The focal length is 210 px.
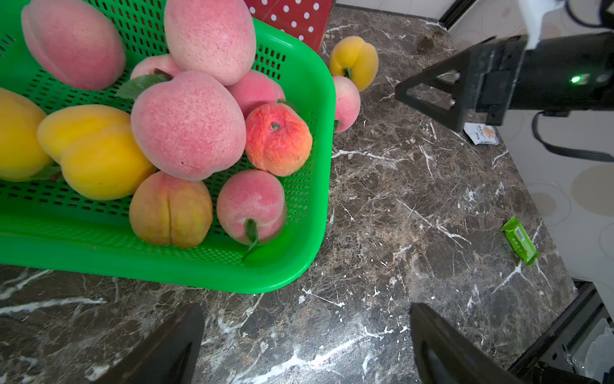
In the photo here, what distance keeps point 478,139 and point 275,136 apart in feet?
1.68

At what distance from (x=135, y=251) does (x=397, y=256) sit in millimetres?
332

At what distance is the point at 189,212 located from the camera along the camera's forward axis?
0.19 meters

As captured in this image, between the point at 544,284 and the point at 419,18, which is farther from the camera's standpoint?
the point at 419,18

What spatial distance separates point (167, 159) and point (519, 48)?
0.29 m

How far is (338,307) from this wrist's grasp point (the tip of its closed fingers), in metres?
0.22

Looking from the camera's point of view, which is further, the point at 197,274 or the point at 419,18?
the point at 419,18

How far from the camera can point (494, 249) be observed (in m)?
0.42

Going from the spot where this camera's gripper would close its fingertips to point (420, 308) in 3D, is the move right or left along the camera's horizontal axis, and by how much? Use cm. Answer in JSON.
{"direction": "right", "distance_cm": 4.8}

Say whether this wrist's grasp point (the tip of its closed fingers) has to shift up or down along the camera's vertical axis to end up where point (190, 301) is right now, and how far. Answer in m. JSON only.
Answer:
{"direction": "down", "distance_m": 0.061}

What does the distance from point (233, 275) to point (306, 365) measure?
168 mm

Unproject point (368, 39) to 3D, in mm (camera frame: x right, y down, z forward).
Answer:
(141, -312, 472)

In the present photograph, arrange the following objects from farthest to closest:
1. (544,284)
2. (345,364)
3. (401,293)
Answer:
(544,284), (401,293), (345,364)

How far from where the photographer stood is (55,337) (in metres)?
0.19

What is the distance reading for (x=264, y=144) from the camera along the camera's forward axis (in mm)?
207

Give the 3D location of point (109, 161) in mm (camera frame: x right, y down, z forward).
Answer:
(-165, -24, 181)

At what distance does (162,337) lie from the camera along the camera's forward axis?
7.2 centimetres

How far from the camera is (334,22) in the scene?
0.45 metres

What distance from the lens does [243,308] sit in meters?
0.25

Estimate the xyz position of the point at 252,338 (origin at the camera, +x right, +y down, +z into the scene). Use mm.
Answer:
(-59, 156, 244)

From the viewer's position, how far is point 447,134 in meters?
0.47

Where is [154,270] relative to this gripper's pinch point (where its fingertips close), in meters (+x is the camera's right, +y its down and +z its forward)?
(-0.106, 0.002, 0.055)

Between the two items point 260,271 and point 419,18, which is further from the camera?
point 419,18

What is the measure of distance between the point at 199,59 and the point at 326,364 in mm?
335

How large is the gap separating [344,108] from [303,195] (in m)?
0.15

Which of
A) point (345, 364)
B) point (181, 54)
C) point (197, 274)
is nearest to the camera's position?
point (197, 274)

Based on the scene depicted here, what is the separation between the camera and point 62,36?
0.20 meters
